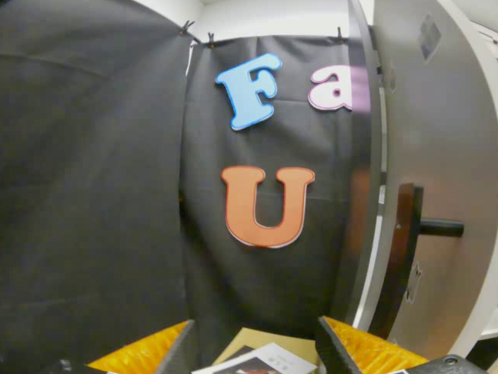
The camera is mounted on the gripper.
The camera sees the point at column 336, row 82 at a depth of 75.3 centimeters.
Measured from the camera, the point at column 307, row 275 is 74.0 centimeters away.
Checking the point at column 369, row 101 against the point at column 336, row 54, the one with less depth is the point at column 369, row 101.
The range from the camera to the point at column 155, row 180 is 72.7 centimeters.
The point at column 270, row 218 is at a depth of 78.3 centimeters.
